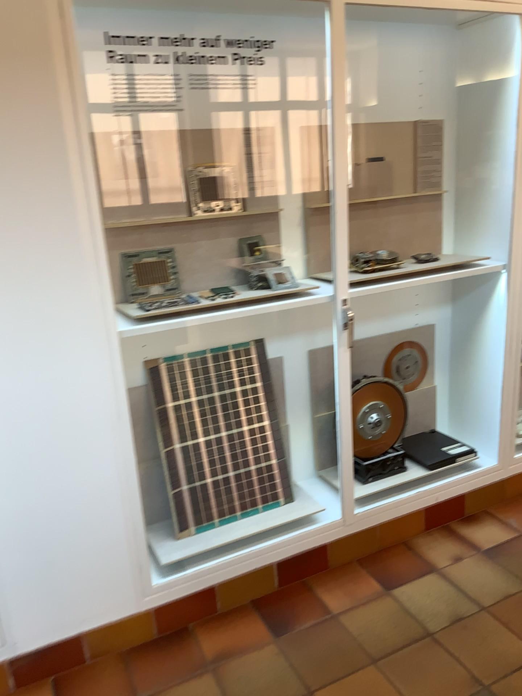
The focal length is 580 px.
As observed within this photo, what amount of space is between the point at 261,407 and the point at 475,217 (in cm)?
130

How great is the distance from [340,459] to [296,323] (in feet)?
2.07

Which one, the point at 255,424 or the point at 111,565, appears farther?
the point at 255,424

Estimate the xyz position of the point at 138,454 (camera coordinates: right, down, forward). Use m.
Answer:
(-0.48, 0.45, 2.32)

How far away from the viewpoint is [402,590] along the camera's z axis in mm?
2260

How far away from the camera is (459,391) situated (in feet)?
9.48

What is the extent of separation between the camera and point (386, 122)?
2.53 metres

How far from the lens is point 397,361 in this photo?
9.13 feet

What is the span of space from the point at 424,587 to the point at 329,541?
404mm

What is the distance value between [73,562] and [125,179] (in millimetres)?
1332

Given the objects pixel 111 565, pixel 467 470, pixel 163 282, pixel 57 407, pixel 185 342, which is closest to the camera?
pixel 57 407

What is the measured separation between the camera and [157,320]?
1957mm

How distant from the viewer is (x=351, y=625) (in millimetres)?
2104

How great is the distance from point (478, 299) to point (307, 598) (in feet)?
5.03

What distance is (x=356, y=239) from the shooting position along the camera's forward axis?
8.40ft

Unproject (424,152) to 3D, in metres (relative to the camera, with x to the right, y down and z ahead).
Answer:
(0.75, -0.86, 2.64)

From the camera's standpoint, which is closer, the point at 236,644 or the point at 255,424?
the point at 236,644

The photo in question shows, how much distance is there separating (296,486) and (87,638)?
43.8 inches

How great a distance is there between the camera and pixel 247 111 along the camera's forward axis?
7.32ft

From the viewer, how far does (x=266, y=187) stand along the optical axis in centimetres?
233

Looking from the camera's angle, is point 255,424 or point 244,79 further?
point 255,424

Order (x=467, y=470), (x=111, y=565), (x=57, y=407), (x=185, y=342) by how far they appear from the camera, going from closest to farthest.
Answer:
1. (x=57, y=407)
2. (x=111, y=565)
3. (x=185, y=342)
4. (x=467, y=470)

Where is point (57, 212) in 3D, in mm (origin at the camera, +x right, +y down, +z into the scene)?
(-580, -367, 1656)
